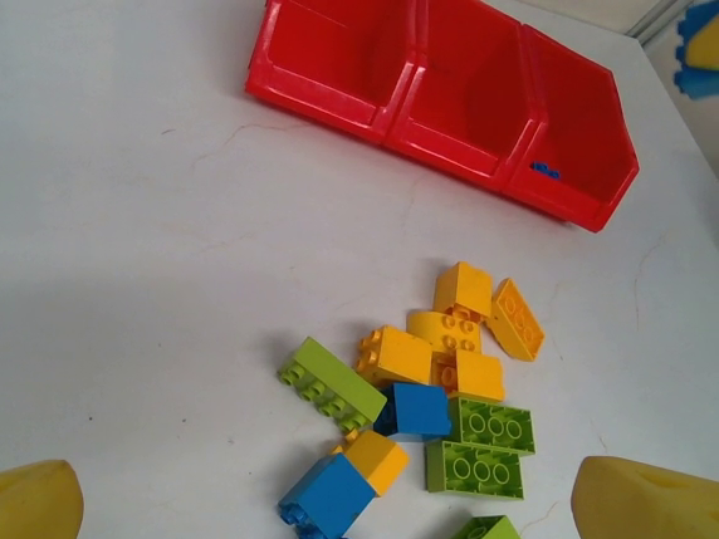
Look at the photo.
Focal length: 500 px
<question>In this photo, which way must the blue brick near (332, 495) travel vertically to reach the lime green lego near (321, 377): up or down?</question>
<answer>up</answer>
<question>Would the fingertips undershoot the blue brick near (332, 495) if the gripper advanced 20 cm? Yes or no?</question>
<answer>no</answer>
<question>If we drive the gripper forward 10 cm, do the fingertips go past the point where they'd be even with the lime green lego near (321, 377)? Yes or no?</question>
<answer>no</answer>
